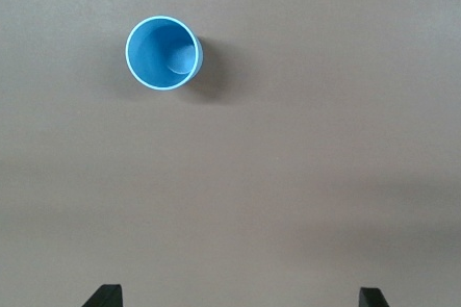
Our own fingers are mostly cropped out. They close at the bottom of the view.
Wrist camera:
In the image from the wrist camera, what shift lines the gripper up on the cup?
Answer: Shift 0.125 metres to the left and 0.146 metres up.
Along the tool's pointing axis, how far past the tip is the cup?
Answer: About 0.373 metres.
